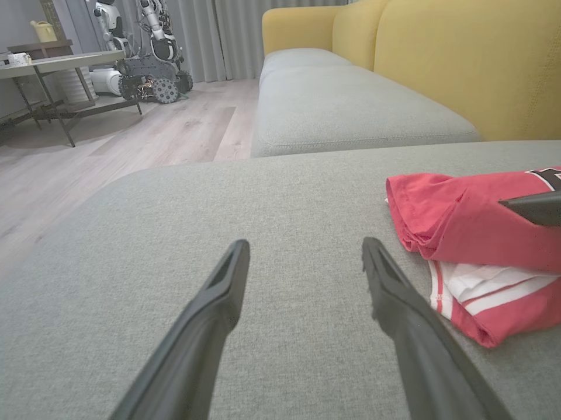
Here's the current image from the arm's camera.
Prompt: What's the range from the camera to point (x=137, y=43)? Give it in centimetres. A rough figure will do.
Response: 307

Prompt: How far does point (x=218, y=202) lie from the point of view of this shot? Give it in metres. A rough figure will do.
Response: 0.36

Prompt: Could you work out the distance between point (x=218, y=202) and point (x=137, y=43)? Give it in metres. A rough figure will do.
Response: 3.49

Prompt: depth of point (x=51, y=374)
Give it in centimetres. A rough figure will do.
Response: 20

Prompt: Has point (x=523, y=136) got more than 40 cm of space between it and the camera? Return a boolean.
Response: true

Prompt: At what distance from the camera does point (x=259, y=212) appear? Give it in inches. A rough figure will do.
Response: 13

